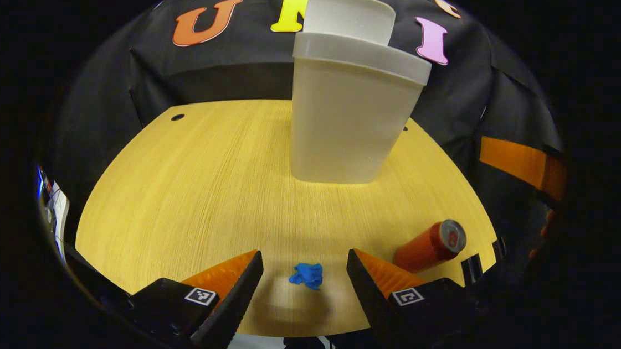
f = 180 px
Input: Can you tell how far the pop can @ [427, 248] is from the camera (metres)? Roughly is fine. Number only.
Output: 0.15
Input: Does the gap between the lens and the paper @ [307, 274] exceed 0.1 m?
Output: Yep
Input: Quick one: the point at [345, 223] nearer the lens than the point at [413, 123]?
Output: Yep
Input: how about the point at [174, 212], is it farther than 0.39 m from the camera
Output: Nope
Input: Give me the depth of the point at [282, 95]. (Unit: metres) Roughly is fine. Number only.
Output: 0.60
